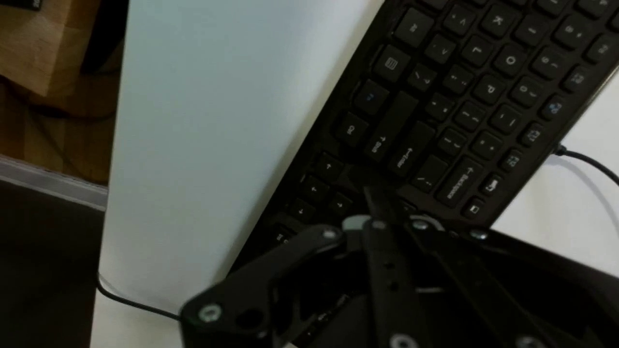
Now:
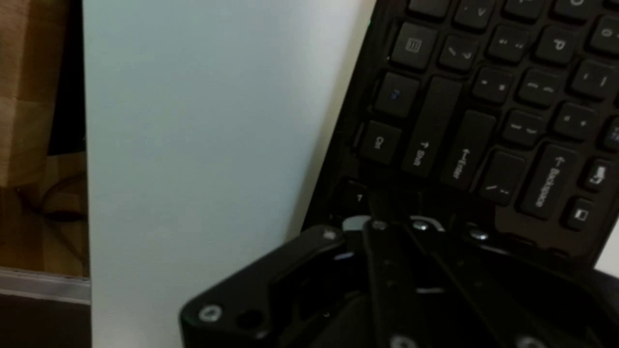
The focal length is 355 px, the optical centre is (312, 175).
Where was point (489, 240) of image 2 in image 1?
on the gripper
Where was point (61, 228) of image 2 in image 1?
[44, 122]
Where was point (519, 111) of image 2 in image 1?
[452, 130]
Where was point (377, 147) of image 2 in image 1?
[349, 132]
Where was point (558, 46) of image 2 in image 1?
[489, 90]
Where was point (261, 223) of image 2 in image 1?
[252, 168]
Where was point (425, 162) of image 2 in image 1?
[380, 151]
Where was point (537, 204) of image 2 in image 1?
[448, 196]
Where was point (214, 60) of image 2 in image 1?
[238, 34]
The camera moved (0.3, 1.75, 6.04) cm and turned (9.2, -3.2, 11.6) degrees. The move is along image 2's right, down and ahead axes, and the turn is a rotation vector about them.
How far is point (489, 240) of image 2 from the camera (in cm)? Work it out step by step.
Match in image 1: it moves with the camera, so can't triangulate
Depth ≈ 11.8 cm
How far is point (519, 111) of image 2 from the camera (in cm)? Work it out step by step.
Match in image 1: (452, 130)
Lens distortion: small
With the camera's turn undone = (452, 130) rotated by (-9.2, 3.2, -11.6) degrees = (467, 157)
Shift in x = 467 - 519 = -52 px
Pixels from centre = 467 - 312 = 155 px
Depth = (focal length × move right - pixels from centre × move ahead) / shift = (355 × 0.3 - 155 × 6.04) / (-52) = (106.5 - 936.2) / (-52) = -829.7 / (-52) = 16.0 cm
